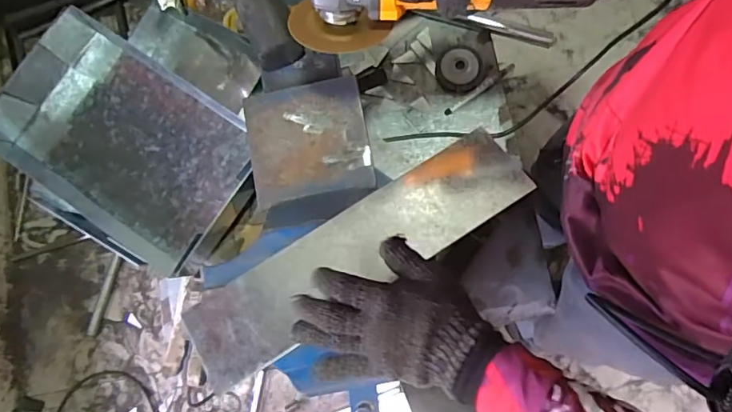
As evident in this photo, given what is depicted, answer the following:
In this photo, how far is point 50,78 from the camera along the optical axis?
790 mm

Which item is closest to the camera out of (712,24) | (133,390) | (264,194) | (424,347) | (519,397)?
(712,24)

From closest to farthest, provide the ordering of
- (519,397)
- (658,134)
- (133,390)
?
1. (658,134)
2. (519,397)
3. (133,390)

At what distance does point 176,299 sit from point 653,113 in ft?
2.37

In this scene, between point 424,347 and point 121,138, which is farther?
point 121,138

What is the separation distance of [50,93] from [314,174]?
47.5 centimetres

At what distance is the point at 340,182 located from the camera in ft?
2.07

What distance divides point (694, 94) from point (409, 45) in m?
0.60

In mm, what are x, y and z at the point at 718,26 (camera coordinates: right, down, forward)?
(193, -98, 273)

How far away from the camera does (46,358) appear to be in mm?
1343

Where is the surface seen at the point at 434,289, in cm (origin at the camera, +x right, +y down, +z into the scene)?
(6.1, 7.3, 44.5)

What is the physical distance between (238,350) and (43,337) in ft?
3.73

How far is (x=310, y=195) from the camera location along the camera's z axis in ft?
2.07

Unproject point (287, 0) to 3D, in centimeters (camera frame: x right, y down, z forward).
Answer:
(-10.5, -27.5, 68.3)

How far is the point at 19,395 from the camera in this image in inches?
51.68

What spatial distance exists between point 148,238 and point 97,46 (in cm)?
31.8

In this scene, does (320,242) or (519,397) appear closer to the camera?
(519,397)

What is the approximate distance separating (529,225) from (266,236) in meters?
0.42

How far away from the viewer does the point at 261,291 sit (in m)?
0.54

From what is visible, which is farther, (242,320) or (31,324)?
(31,324)

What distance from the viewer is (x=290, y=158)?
643 millimetres

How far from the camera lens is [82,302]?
1.37 m

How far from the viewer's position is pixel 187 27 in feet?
2.93
